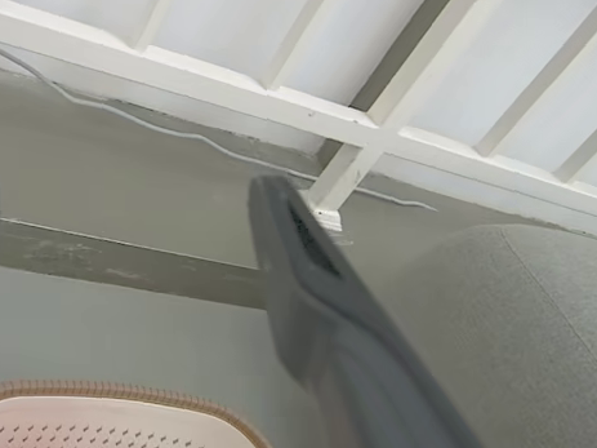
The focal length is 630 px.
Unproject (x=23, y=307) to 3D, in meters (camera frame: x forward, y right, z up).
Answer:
(0.678, -0.306, -0.100)

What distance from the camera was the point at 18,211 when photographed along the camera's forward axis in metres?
0.674

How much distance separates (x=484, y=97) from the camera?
1245 millimetres

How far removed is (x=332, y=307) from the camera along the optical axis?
8.2 cm

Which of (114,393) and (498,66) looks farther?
(498,66)

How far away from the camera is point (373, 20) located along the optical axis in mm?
1135

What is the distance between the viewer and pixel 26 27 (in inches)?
25.27

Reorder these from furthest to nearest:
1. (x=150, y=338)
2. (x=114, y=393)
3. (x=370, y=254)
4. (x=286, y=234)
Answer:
(x=370, y=254) → (x=150, y=338) → (x=114, y=393) → (x=286, y=234)

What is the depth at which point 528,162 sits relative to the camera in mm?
1202

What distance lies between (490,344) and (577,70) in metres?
0.535

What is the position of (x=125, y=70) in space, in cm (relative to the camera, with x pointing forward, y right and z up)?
(72.8, -20.1, 18.6)

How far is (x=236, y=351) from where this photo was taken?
2.732 feet

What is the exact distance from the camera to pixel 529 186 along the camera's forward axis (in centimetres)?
115.9

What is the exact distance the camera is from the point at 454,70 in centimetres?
119.7

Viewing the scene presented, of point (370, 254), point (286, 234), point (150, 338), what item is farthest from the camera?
point (370, 254)

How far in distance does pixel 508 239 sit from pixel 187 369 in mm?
372

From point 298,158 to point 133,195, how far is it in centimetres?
40.6

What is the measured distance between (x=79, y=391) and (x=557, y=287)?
0.444 metres

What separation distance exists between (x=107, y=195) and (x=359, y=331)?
0.762m

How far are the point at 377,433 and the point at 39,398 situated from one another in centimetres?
47.3

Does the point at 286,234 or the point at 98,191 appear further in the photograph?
the point at 98,191

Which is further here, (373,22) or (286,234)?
(373,22)

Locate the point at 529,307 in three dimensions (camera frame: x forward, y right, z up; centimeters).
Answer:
(66.0, 20.0, -7.3)
